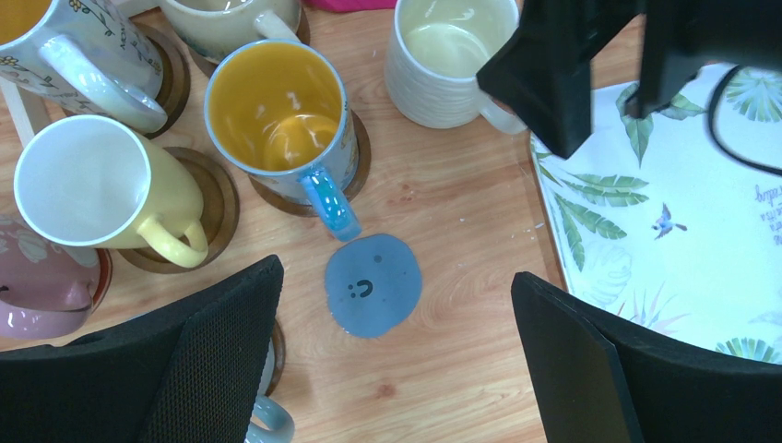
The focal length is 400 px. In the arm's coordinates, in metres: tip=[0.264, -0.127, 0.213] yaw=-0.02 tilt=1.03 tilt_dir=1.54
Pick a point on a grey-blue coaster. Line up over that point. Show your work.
Grey-blue coaster: at (373, 271)
Spot straight below the gripper: (391, 282)
Offset right in the image ≈ -0.016 m
Offset up in the image ≈ 0.009 m
Image right, in the arm's axes = (cos(yaw), sin(yaw)) = (cos(-0.02), sin(-0.02)) = (1.000, -0.020)
Image up, in the arm's axes = (-sin(yaw), cos(yaw)) = (0.020, 1.000)
Move = offset right · image right + offset up · image up = -0.016 · (1.000, -0.020) + 0.009 · (0.020, 1.000) = (-0.016, 0.009) m
New position = tip + move = (0.264, -0.127) + (-0.016, 0.009) = (0.248, -0.118) m
Distance to move = √((-0.016)² + 0.009²) = 0.018 m
Lined up already (within 0.02 m)? 0.018 < 0.02, so yes
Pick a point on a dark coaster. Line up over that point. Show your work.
Dark coaster: at (213, 179)
Spot straight below the gripper: (391, 282)
Offset right in the image ≈ -0.156 m
Offset up in the image ≈ 0.084 m
Image right, in the arm's axes = (cos(yaw), sin(yaw)) = (cos(-0.02), sin(-0.02)) = (1.000, -0.020)
Image up, in the arm's axes = (-sin(yaw), cos(yaw)) = (0.020, 1.000)
Move = offset right · image right + offset up · image up = -0.156 · (1.000, -0.020) + 0.084 · (0.020, 1.000) = (-0.154, 0.087) m
New position = tip + move = (0.264, -0.127) + (-0.154, 0.087) = (0.110, -0.040) m
Distance to move = √((-0.154)² + 0.087²) = 0.177 m
Lined up already (within 0.02 m)? 0.177 ≥ 0.02, so no
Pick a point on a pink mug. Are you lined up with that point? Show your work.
Pink mug: at (55, 276)
Spot straight below the gripper: (391, 282)
Offset right in the image ≈ -0.240 m
Offset up in the image ≈ -0.003 m
Image right, in the arm's axes = (cos(yaw), sin(yaw)) = (cos(-0.02), sin(-0.02)) = (1.000, -0.020)
Image up, in the arm's axes = (-sin(yaw), cos(yaw)) = (0.020, 1.000)
Move = offset right · image right + offset up · image up = -0.240 · (1.000, -0.020) + (-0.003) · (0.020, 1.000) = (-0.240, 0.002) m
New position = tip + move = (0.264, -0.127) + (-0.240, 0.002) = (0.024, -0.125) m
Distance to move = √((-0.240)² + 0.002²) = 0.240 m
Lined up (within 0.02 m)? 0.240 ≥ 0.02, so no
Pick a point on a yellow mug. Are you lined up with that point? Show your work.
Yellow mug: at (107, 194)
Spot straight below the gripper: (391, 282)
Offset right in the image ≈ -0.218 m
Offset up in the image ≈ 0.061 m
Image right, in the arm's axes = (cos(yaw), sin(yaw)) = (cos(-0.02), sin(-0.02)) = (1.000, -0.020)
Image up, in the arm's axes = (-sin(yaw), cos(yaw)) = (0.020, 1.000)
Move = offset right · image right + offset up · image up = -0.218 · (1.000, -0.020) + 0.061 · (0.020, 1.000) = (-0.217, 0.065) m
New position = tip + move = (0.264, -0.127) + (-0.217, 0.065) = (0.047, -0.062) m
Distance to move = √((-0.217)² + 0.065²) = 0.227 m
Lined up (within 0.02 m)? 0.227 ≥ 0.02, so no
